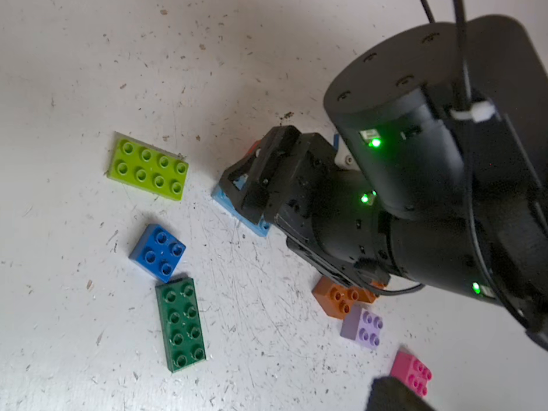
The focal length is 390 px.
Range to the point at (x=466, y=283) (cm)? Reply in plain English. -> The estimated depth of the point at (x=466, y=283) from the camera is 21.6 cm.
What depth does the camera see the point at (x=296, y=309) at (cm)? Reply in plain English. -> The range from the camera to the point at (x=296, y=309) is 40.1 cm.
What's the depth of the point at (x=88, y=135) in this frame (cm)? Reply in plain English. -> In this image, the depth of the point at (x=88, y=135) is roughly 27.8 cm.
